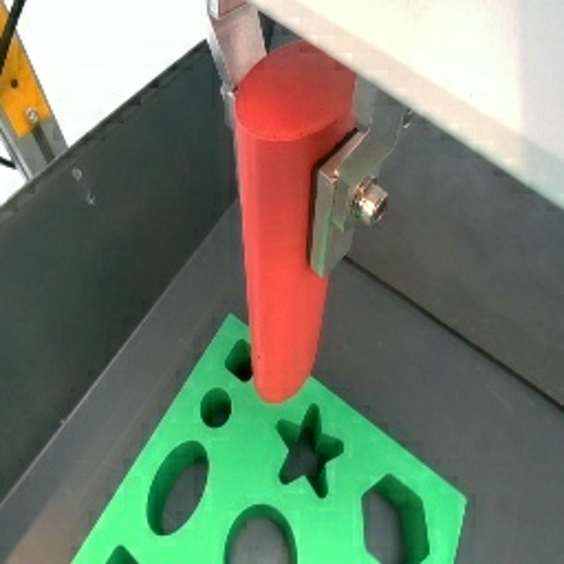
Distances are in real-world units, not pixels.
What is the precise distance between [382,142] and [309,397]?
221 mm

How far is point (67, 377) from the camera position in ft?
1.05

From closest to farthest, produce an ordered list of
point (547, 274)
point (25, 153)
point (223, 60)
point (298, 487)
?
point (223, 60) < point (298, 487) < point (25, 153) < point (547, 274)

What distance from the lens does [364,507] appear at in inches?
11.89

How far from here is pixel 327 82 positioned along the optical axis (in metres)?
0.12

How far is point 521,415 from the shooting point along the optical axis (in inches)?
13.72

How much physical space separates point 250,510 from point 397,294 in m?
0.25

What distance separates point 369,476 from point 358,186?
217mm

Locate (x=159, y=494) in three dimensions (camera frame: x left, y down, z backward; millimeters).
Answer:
(95, 132, -281)

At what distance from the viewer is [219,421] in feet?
1.06

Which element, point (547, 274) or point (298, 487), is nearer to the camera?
point (298, 487)

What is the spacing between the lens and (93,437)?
0.32 metres

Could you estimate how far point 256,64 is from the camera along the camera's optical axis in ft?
0.41

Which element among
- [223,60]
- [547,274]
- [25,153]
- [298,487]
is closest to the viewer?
[223,60]

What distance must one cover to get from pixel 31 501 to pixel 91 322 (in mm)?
123

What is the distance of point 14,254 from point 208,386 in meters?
0.17

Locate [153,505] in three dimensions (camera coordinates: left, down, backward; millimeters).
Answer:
(96, 132, -268)

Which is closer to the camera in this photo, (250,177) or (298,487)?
(250,177)

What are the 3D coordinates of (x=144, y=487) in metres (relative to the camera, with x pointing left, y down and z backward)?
(0.100, 0.118, -0.260)

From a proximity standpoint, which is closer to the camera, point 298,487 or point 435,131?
point 298,487

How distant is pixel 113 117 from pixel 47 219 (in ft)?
0.28

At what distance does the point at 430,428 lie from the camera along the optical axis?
0.34 meters

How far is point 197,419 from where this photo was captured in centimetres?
28.5
